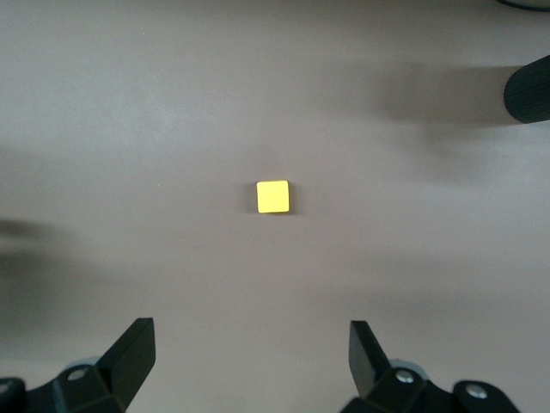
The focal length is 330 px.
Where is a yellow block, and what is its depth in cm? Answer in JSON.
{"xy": [271, 191], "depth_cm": 53.3}
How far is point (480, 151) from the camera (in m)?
0.566
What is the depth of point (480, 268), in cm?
59.0
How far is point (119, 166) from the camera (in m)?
0.582
